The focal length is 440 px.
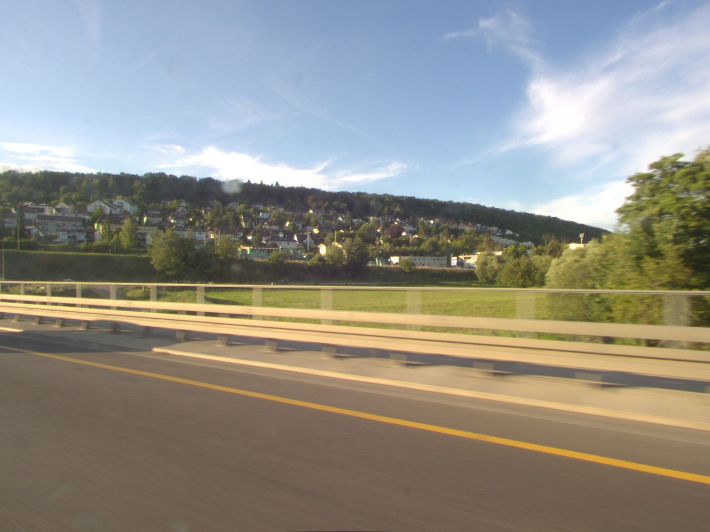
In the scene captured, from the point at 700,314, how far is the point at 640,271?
6639 millimetres

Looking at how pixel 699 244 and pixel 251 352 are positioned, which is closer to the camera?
pixel 251 352

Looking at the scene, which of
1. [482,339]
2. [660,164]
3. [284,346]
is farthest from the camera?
[660,164]

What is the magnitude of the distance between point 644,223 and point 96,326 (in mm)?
38217

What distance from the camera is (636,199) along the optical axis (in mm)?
40015

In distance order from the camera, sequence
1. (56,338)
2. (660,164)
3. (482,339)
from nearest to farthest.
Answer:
(482,339), (56,338), (660,164)

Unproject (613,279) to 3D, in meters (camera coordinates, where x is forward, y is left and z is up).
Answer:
(35.10, -20.25, -1.04)

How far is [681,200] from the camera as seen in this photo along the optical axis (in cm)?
3704

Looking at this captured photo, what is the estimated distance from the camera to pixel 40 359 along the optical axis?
7798 millimetres

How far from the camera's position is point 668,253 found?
107 feet

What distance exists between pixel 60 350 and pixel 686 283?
39.7m

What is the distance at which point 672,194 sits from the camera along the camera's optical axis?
38.4m

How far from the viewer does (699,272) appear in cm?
3458

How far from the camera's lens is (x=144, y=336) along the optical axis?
10.2 meters

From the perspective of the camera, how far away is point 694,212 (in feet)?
116

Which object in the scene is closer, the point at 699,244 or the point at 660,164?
the point at 660,164

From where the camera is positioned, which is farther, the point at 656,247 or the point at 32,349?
the point at 656,247

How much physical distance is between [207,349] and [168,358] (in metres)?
0.81

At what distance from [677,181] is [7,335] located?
1775 inches

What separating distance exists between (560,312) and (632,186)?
1339cm

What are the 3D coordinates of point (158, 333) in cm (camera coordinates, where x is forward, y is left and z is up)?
(1067, 494, -162)

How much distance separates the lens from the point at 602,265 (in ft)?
133

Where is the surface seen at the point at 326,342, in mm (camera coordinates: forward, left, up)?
(7369, 503, -1244)
